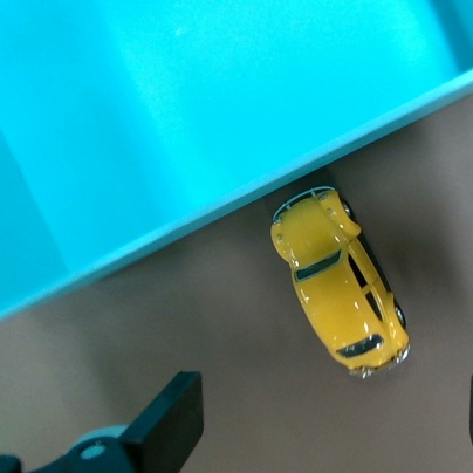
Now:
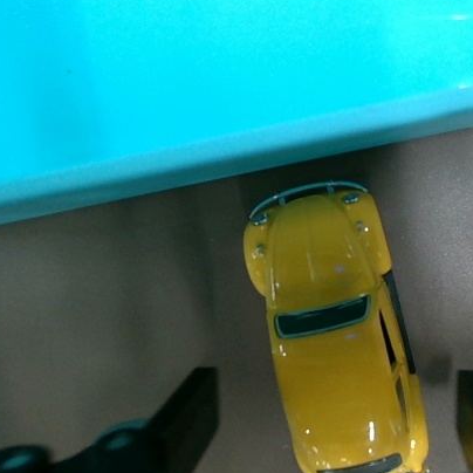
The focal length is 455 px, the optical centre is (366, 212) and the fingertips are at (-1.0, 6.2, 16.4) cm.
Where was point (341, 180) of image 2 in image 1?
[318, 186]
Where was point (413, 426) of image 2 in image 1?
[388, 320]
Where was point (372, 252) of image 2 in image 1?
[339, 225]
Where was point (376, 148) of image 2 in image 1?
[329, 164]
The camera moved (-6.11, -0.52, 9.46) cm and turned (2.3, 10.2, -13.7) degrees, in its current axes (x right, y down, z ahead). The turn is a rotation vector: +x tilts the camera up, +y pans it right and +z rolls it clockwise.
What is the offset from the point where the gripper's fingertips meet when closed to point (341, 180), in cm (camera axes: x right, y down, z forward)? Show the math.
Match in image 1: (318, 186)
Lens distortion: small
Without the rotation = (318, 186) rotated by (-2.3, -10.2, 13.7) degrees = (240, 183)
Parallax in x = 240 - 341 = -101 px
Pixels from centre = 240 - 366 = -126 px
Depth = (focal length * move right - pixels from centre * move ahead) / parallax = (455 * (-6.11) - (-126) * 9.46) / (-101) = (-2780.05 - (-1191.96)) / (-101) = -1588.09 / (-101) = 15.7 cm
Right of the camera = (x - centre x) * depth / focal length = (341 - 366) * 15.7 / 455 = -0.9 cm
Down from the camera = (y - centre y) * depth / focal length = (180 - 212) * 15.7 / 455 = -1.1 cm
Offset = (right, down, depth) - fingertips = (-0.9, -1.1, 15.7) - (-1.0, 6.2, 16.4) = (0.1, -7.3, -0.7) cm
Would the fingertips close on that exact spot? no
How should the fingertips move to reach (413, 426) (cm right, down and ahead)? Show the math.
Match in image 1: (388, 320)
Lens distortion: small
Without the rotation = (388, 320) rotated by (-2.3, -10.2, 13.7) degrees = (278, 333)
Parallax in x = 278 - 413 = -135 px
Pixels from centre = 278 - 366 = -88 px
Depth = (focal length * move right - pixels from centre * move ahead) / parallax = (455 * (-6.11) - (-88) * 9.46) / (-135) = (-2780.05 - (-832.48)) / (-135) = -1947.57 / (-135) = 14.4 cm
Right of the camera = (x - centre x) * depth / focal length = (413 - 366) * 14.4 / 455 = 1.5 cm
Down from the camera = (y - centre y) * depth / focal length = (426 - 212) * 14.4 / 455 = 6.8 cm
Offset = (right, down, depth) - fingertips = (1.5, 6.8, 14.4) - (-1.0, 6.2, 16.4) = (2.5, 0.6, -2.0) cm
Would the fingertips close on that exact spot? maybe
